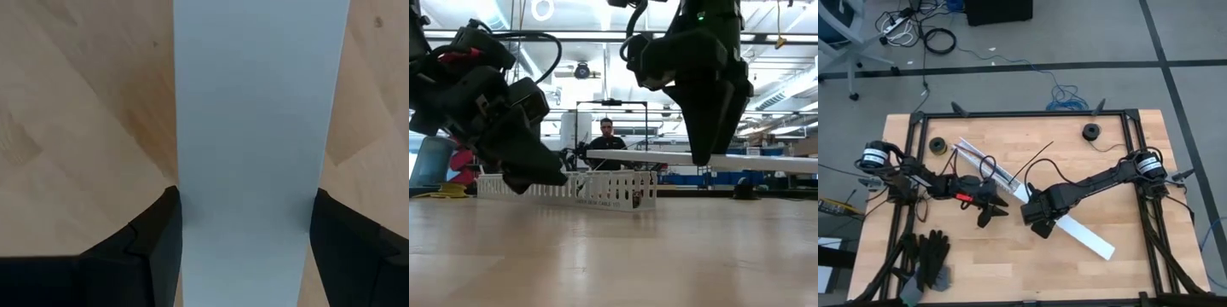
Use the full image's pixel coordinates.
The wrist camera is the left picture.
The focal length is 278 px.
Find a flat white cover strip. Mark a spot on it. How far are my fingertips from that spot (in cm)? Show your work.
Where the fingertips would meet: pixel (242, 201), depth: about 10.9 cm
Flat white cover strip: pixel (258, 128), depth: about 9.3 cm
Forward = object depth - fingertip depth = 9.3 - 10.9 = -1.6 cm
Right of the fingertips: about 0.4 cm
Down from the fingertips: about -2.7 cm
Straight-line distance = sqrt(forward^2 + right^2 + down^2) = sqrt((-1.6)^2 + 0.4^2 + (-2.7)^2) = 3.2 cm
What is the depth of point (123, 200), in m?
0.167
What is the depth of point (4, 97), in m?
0.145
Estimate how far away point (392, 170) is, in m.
0.178
